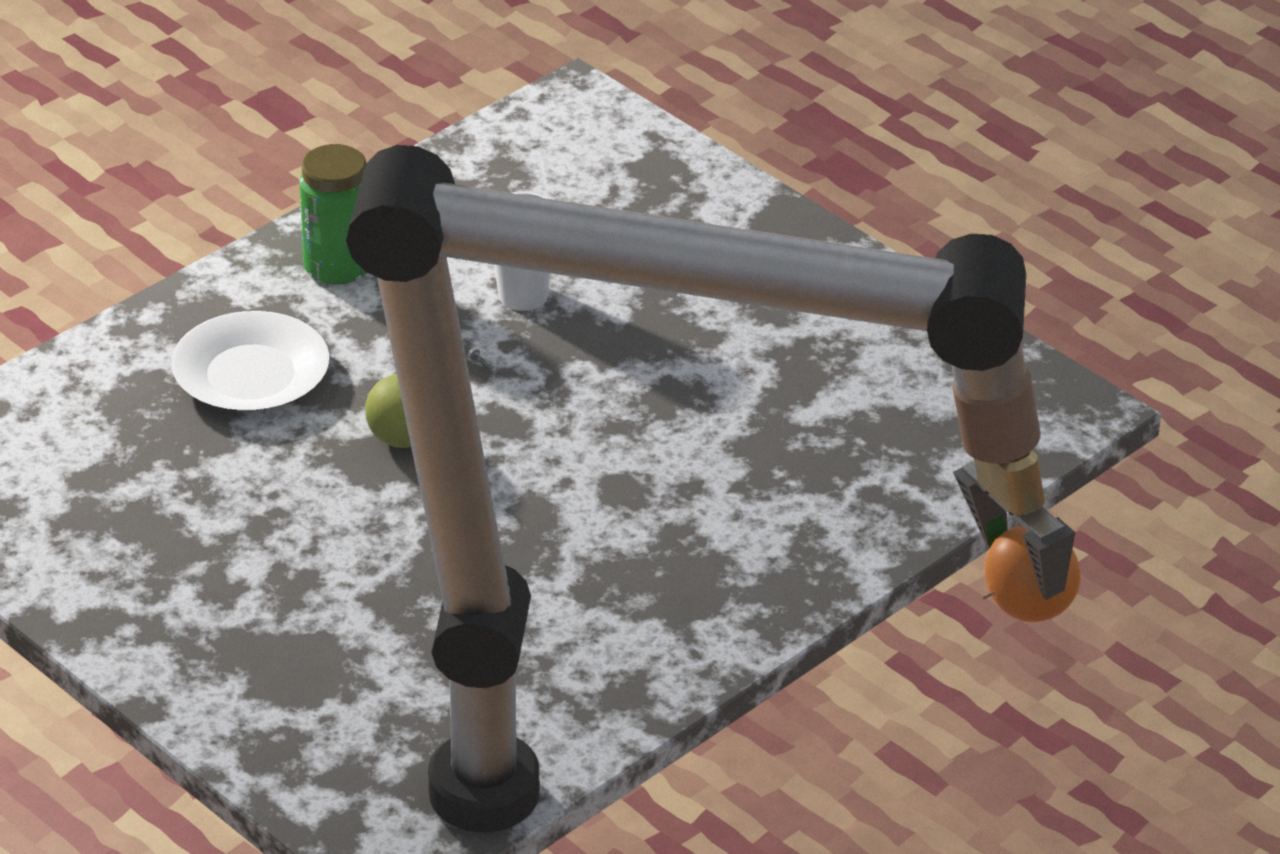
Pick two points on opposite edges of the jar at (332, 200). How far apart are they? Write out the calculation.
True size ≈ 13.2 cm
Opposite edges: (332, 144), (333, 283)
Apparent size = sqrt((333 - 332)^2 + (283 - 144)^2) = 139 px
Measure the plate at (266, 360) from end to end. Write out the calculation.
True size ≈ 14.2 cm
Opposite edges: (172, 360), (328, 360)
Apparent size = 328 - 172 = 156 px
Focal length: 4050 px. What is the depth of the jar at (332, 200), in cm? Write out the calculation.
Depth = focal length * true size / apparent size = 4050 * 13.2 / 139 = 384.6 cm
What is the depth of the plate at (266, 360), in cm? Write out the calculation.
Depth = focal length * true size / apparent size = 4050 * 14.2 / 156 = 368.7 cm
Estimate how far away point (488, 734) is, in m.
3.217
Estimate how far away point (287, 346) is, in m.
3.731
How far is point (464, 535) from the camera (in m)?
3.085
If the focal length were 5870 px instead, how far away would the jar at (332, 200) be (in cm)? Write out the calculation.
Depth = focal length * true size / apparent size = 5870 * 13.2 / 139 = 557.4 cm
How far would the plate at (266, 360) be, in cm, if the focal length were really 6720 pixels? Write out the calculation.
Depth = focal length * true size / apparent size = 6720 * 14.2 / 156 = 611.7 cm
